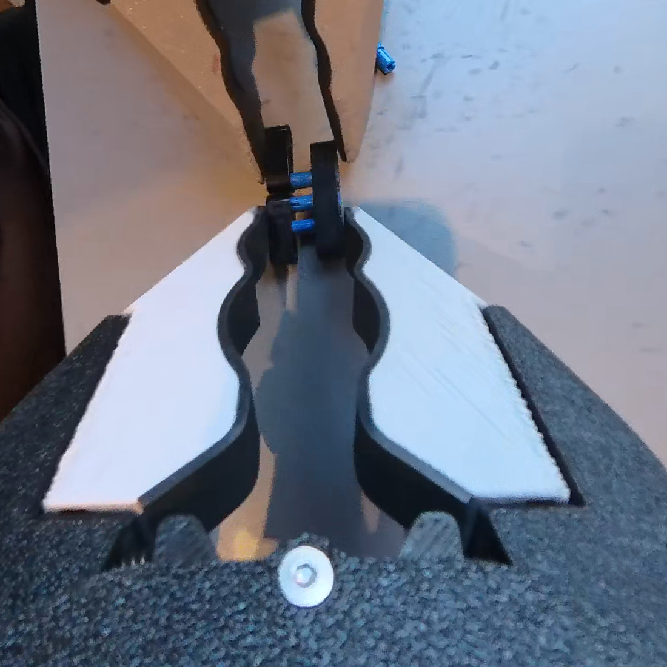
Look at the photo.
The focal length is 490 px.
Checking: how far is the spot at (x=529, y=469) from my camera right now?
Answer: 7.2 cm.
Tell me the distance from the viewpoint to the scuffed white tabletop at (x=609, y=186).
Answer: 14.3 cm.
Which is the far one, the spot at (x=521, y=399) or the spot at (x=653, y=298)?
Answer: The spot at (x=653, y=298).
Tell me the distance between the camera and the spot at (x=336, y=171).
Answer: 14.6 cm.
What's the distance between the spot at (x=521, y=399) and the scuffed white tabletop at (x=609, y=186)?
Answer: 9.7 cm.
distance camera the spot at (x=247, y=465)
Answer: 7.6 cm.
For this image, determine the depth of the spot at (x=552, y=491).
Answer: 7.0 cm.
